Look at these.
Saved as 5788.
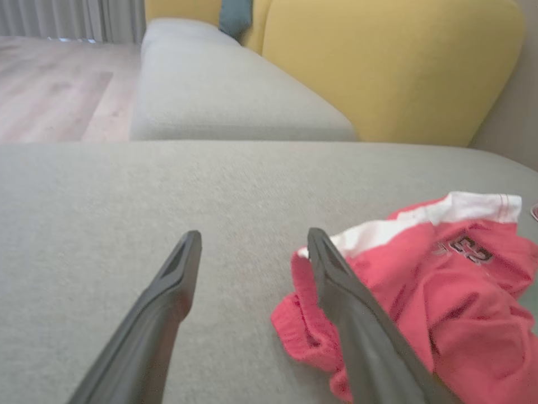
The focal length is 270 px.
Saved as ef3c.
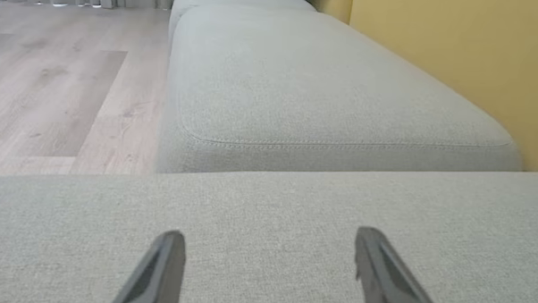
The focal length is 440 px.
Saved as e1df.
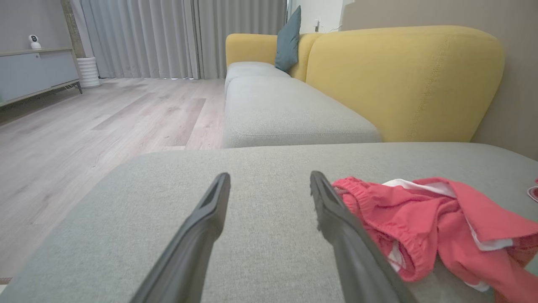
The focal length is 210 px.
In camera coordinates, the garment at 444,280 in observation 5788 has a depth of 19 centimetres.
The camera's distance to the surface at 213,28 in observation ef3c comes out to 113 centimetres.
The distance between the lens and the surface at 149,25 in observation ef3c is 299 centimetres.
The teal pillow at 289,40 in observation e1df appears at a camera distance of 175 centimetres.
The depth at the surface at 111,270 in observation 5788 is 21 centimetres.
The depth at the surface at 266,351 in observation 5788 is 18 centimetres.
